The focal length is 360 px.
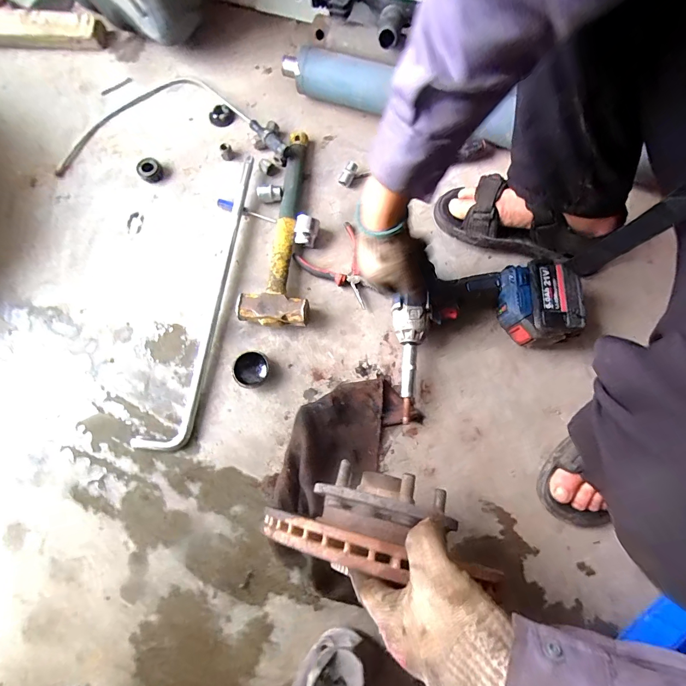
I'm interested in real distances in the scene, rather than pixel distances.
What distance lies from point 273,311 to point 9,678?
1.966ft

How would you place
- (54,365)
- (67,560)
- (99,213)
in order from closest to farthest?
1. (67,560)
2. (54,365)
3. (99,213)

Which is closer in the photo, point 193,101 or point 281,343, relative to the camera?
point 281,343

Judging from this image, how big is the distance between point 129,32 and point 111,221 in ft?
1.337

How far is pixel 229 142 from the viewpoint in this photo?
0.662 meters

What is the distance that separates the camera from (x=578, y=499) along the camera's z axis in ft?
1.599

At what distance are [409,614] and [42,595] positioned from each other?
54.1 centimetres

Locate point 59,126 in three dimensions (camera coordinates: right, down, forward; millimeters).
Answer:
(-554, -423, 700)

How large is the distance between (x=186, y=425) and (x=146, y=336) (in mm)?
165

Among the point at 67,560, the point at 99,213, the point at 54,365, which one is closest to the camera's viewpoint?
the point at 67,560

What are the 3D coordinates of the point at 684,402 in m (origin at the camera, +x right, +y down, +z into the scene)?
(0.159, 0.028, 0.167)

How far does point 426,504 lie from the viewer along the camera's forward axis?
519 millimetres

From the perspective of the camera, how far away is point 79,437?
0.551 m

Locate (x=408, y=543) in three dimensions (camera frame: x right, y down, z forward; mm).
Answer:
(50, 154, 276)

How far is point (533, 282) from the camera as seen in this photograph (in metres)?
0.518

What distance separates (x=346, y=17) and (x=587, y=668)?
0.864 meters

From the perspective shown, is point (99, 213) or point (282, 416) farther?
point (99, 213)

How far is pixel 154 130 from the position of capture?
68.6cm

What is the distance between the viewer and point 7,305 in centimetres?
60.7

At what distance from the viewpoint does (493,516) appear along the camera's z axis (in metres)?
0.516

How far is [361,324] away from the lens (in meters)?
0.581

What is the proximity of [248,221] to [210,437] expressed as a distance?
36.7 cm
